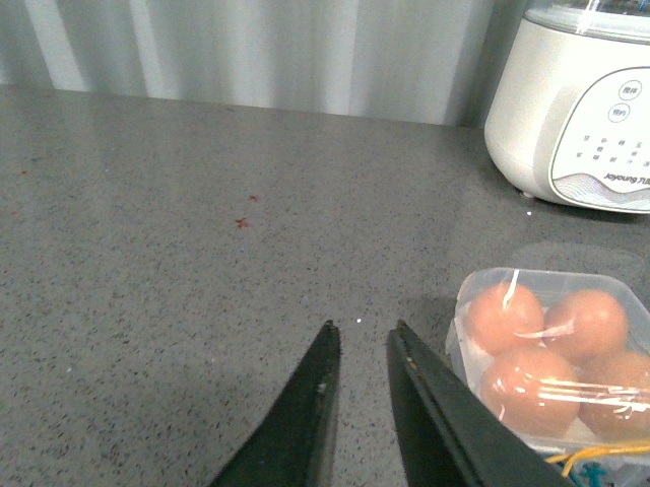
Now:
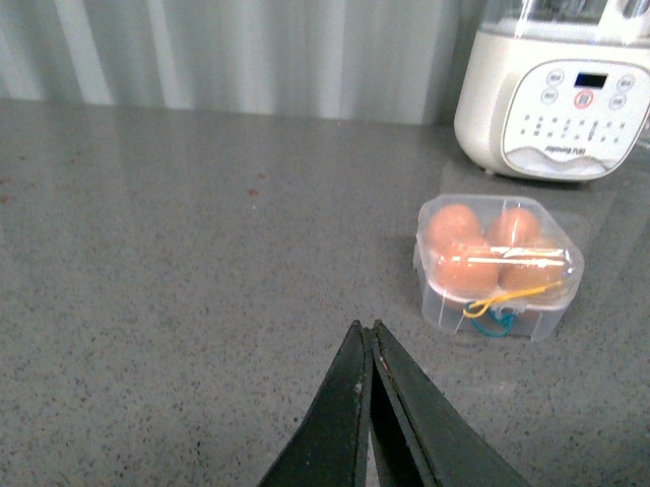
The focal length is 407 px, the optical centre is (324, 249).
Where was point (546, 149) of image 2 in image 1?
[606, 177]
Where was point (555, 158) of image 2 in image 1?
[615, 188]
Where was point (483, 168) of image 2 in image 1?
[521, 190]
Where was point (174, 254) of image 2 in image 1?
[133, 325]
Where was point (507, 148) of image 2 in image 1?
[556, 174]
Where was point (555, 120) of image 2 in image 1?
[622, 142]
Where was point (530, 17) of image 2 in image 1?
[600, 7]
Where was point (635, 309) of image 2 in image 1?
out of view
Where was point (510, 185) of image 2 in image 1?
[553, 213]
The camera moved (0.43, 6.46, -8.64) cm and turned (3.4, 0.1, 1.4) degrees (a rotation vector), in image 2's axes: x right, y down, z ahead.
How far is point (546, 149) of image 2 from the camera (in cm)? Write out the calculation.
Same point in image 1: (606, 177)
Lens distortion: small
Corrected for the turn = (606, 177) rotated by (-3.4, -0.1, -1.4) degrees = (601, 195)
Parallax in x = 601 − 546 = 55 px
Pixels from centre = 601 − 324 = 277 px
Depth = (focal length × move right − pixels from centre × move ahead) ÷ parallax = (407 × 0.43 − 277 × (-8.64)) ÷ 55 = (175.01 − (-2393.28)) ÷ 55 = 2568.29 ÷ 55 = 46.7 cm
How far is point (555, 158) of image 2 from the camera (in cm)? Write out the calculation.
Same point in image 1: (615, 188)
Lens distortion: small
Corrected for the turn = (615, 188) rotated by (-3.4, -0.1, -1.4) degrees = (610, 206)
Parallax in x = 610 − 555 = 55 px
Pixels from centre = 610 − 324 = 286 px
Depth = (focal length × move right − pixels from centre × move ahead) ÷ parallax = (407 × 0.43 − 286 × (-8.64)) ÷ 55 = (175.01 − (-2471.04)) ÷ 55 = 2646.05 ÷ 55 = 48.1 cm
